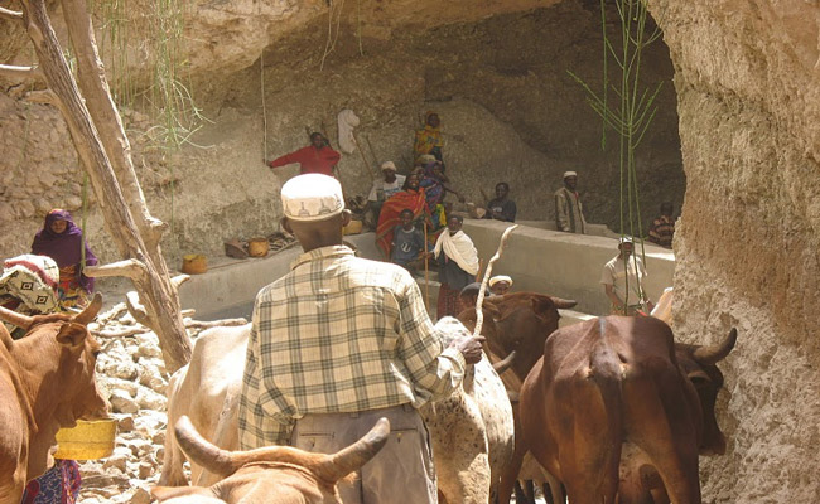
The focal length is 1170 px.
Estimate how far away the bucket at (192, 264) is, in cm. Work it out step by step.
Edges: (181, 264), (207, 264)
Physical size ~ 30.0 cm
Apparent size = 207 - 181 = 26 px
Distance = focal length * physical size / apparent size = 1170 * 30.0 / 26 = 1350.0 cm
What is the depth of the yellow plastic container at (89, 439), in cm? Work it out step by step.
Edges: (55, 441), (116, 437)
Physical size ~ 28.9 cm
Apparent size = sqrt((116 - 55)**2 + (441 - 437)**2) = 61 px
Distance = focal length * physical size / apparent size = 1170 * 28.9 / 61 = 554.3 cm
